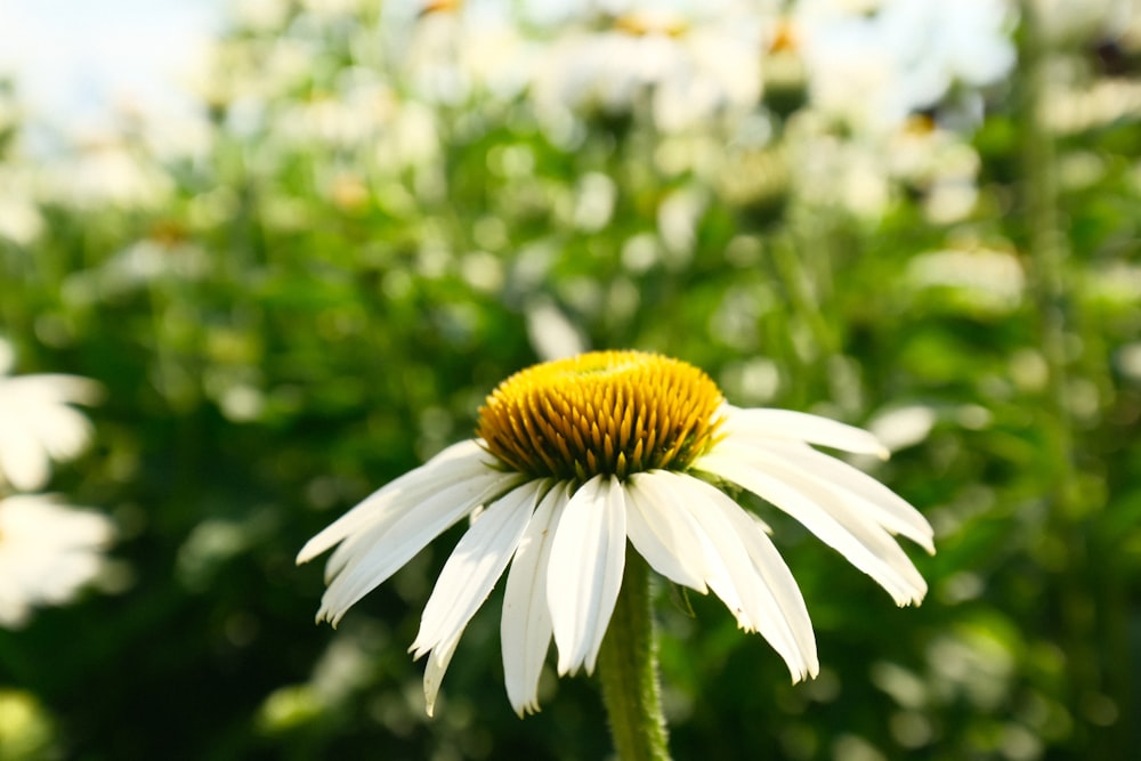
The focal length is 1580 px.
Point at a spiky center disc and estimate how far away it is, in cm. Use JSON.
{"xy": [600, 415], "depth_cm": 22.3}
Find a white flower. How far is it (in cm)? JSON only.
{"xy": [613, 493], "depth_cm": 21.3}
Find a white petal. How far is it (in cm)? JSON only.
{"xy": [529, 605], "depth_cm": 20.0}
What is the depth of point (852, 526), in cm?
21.2
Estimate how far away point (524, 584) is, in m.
0.202
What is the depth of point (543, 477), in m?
0.229
